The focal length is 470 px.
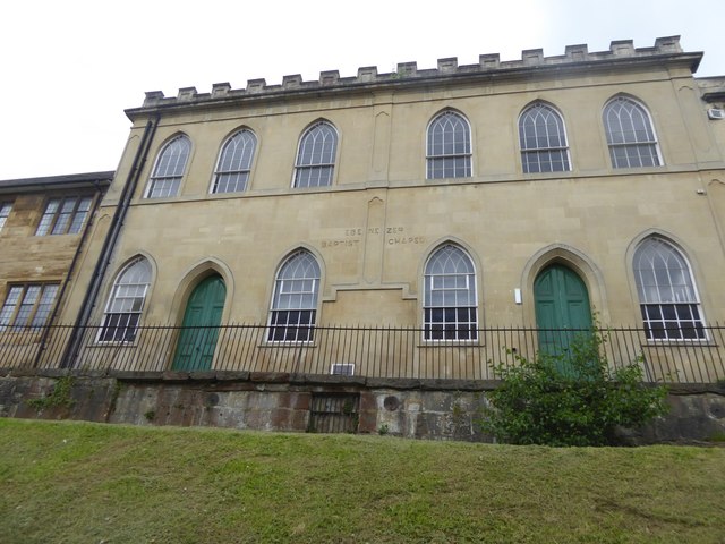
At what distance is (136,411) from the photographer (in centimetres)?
1012

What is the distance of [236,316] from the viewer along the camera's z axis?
1355 centimetres

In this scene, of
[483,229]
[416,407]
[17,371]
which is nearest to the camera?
[416,407]

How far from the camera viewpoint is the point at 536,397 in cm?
833

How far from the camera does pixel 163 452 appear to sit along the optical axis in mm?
7164

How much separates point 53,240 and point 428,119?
45.7ft

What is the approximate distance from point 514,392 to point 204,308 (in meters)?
9.61

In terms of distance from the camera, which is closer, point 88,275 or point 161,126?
point 88,275

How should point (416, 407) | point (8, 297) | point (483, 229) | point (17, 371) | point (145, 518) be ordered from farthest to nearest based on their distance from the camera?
point (8, 297), point (483, 229), point (17, 371), point (416, 407), point (145, 518)

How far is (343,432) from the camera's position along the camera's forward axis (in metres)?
9.48

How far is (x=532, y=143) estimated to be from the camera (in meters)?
14.7

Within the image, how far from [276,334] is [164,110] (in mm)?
10636

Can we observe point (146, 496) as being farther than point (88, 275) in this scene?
No

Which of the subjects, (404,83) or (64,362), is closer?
(64,362)

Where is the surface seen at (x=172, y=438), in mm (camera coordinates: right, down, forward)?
(-3082, 2696, 7621)

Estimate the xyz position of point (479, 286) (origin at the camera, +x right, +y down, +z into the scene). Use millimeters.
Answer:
(3170, 383, 12688)

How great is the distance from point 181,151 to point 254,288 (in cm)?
701

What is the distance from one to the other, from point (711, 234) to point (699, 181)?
5.40 ft

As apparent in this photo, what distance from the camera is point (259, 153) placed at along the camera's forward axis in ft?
54.0

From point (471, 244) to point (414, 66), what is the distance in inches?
295

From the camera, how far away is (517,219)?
13.4 meters

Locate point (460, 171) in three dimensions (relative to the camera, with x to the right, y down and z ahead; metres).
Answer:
(3.08, -3.15, 14.74)

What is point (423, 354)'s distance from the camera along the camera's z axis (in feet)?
39.9
